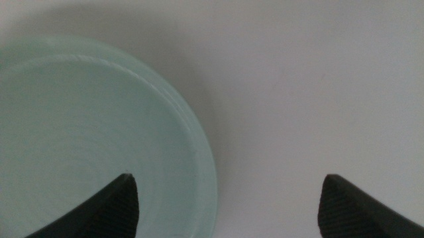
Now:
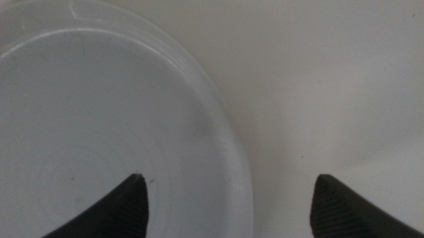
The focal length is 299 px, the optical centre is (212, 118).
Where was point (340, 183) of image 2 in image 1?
on the gripper
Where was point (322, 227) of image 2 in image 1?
on the gripper
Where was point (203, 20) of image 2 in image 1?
out of view
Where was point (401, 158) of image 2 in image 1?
out of view
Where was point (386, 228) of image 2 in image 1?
on the gripper
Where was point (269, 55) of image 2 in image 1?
out of view
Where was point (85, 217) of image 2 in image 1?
on the gripper
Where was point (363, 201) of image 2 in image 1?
on the gripper
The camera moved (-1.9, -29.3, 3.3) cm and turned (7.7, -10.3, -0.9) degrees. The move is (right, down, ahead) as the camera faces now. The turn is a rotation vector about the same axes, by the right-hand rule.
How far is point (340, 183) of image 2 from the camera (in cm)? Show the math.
Same point in image 1: it moves with the camera, so can't triangulate
Estimated depth: about 10.6 cm
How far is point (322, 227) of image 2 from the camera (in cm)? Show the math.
Same point in image 1: it moves with the camera, so can't triangulate
Estimated depth: about 10.7 cm
